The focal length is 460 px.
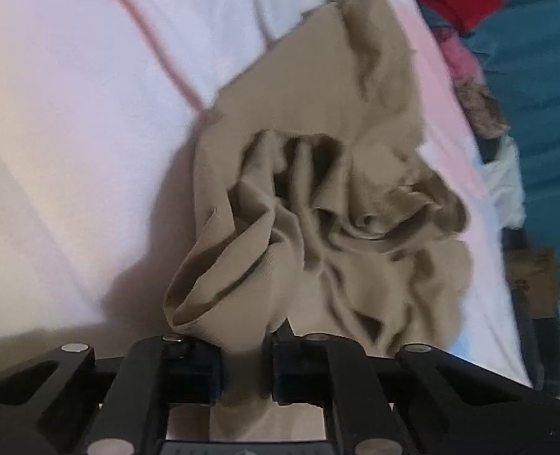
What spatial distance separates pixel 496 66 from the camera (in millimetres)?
1581

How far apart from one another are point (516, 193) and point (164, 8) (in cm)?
145.1

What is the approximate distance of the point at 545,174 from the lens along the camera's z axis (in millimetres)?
1766

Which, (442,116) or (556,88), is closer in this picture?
(442,116)

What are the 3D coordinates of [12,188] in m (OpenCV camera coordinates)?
(-0.089, -0.013, 0.135)

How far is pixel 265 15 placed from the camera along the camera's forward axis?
0.299 m

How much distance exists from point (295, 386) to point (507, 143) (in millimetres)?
1562

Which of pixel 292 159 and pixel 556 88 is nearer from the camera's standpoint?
pixel 292 159

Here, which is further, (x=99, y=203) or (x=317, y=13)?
(x=317, y=13)

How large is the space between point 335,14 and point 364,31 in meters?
0.029

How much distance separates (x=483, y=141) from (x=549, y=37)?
1.931 ft

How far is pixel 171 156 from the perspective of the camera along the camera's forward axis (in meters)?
0.200

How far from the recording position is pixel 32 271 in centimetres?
13.5

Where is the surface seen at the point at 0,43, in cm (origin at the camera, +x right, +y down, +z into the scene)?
(-10.2, -6.8, 13.5)

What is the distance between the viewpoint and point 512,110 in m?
1.677

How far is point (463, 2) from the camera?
1.221 meters

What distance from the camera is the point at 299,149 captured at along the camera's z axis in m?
0.247

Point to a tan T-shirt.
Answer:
(322,222)
